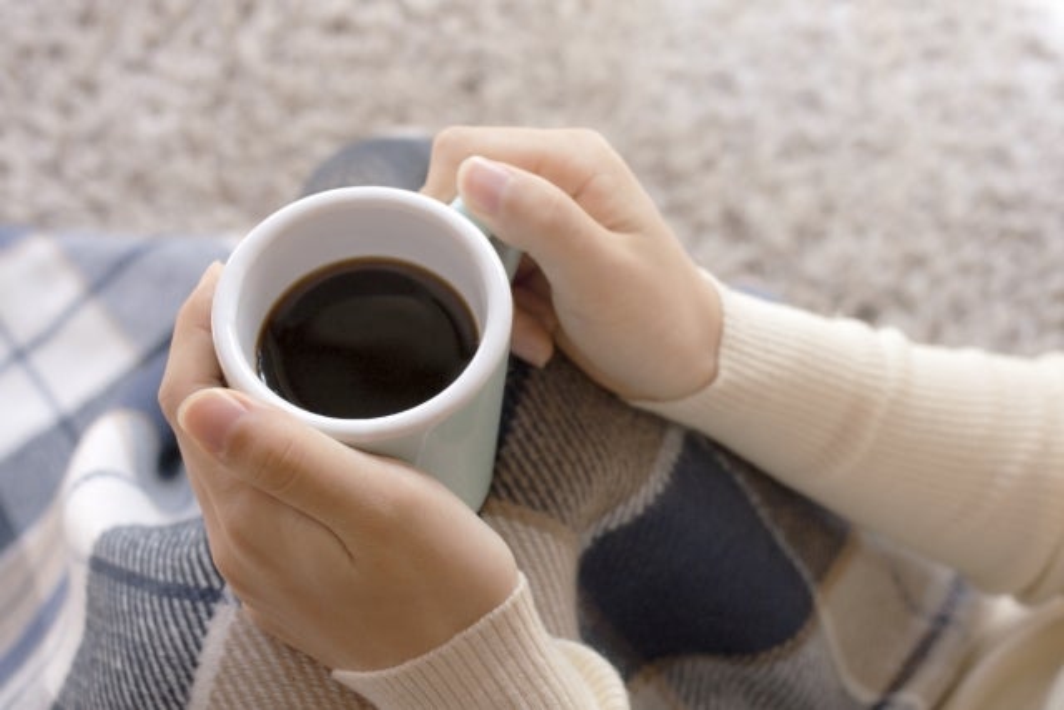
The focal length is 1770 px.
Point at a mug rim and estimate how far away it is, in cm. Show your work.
Pixel: (384, 423)
Opposite edges: (215, 303), (507, 326)
Span in pixels = √((507 − 215)² + (326 − 303)²) = 293 px
Real span ≈ 8.1 cm
Depth = focal length × real span ÷ span in pixels = 1770 × 8.1 ÷ 293 = 48.9 cm
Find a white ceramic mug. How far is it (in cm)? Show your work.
Pixel: (394, 236)
Opposite edges: (268, 216), (497, 429)
Span in pixels = √((497 − 268)² + (429 − 216)²) = 313 px
Real span ≈ 9.0 cm
Depth = focal length × real span ÷ span in pixels = 1770 × 9.0 ÷ 313 = 50.9 cm
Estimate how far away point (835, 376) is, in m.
0.640
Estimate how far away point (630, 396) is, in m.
0.626
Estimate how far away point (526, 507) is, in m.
0.593
